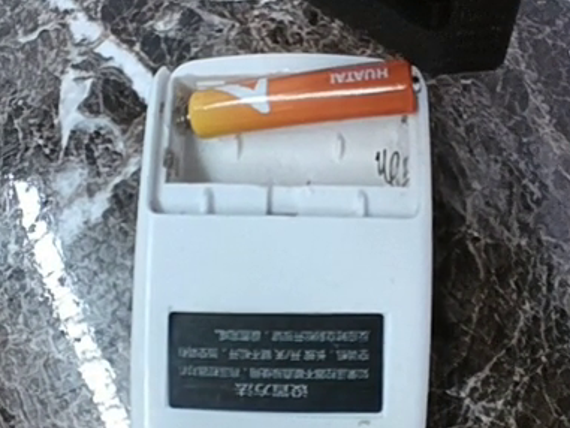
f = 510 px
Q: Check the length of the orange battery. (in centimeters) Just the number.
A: 4.1
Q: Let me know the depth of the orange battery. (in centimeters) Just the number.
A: 8.7
